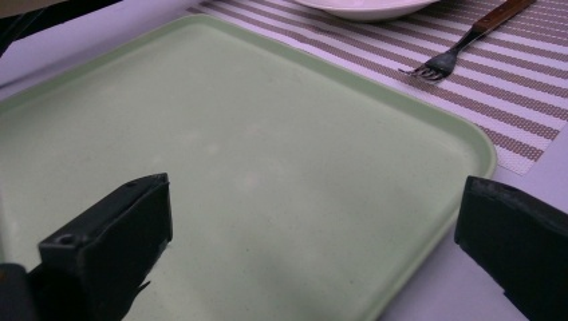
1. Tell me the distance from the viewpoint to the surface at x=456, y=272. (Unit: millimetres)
138 mm.
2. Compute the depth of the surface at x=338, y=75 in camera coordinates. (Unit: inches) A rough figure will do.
10 in.
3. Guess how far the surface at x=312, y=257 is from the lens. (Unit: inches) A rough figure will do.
6 in.
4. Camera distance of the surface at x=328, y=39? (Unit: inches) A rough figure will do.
12 in.
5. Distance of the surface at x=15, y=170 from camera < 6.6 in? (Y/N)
N.
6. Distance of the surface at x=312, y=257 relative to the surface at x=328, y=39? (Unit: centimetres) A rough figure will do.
23 cm.
